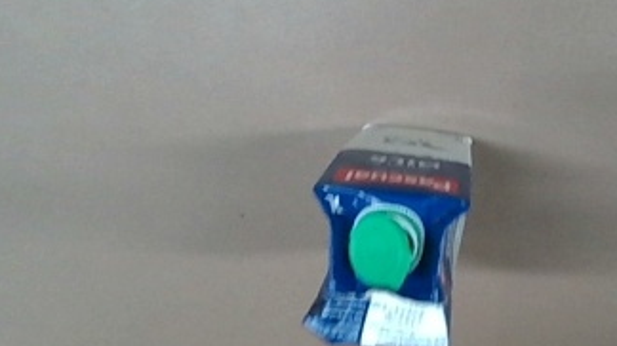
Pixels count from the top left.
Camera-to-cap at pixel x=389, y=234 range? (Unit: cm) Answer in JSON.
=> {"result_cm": 31.7}
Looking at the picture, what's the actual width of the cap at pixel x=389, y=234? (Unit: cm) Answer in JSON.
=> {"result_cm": 3.1}
